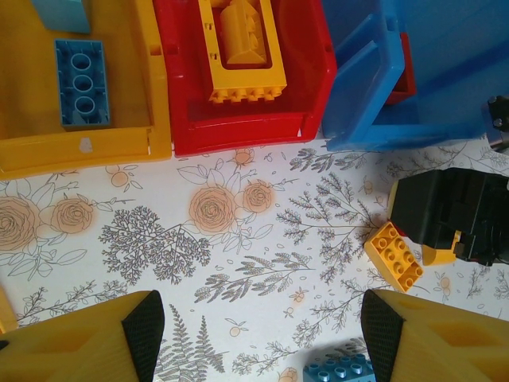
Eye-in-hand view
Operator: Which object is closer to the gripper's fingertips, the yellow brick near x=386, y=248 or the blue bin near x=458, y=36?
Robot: The yellow brick
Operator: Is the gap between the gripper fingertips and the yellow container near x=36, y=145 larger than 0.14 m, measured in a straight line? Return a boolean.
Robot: True
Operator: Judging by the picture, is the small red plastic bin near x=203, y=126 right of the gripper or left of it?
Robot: Left
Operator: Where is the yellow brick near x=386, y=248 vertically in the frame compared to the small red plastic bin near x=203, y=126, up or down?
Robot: Down
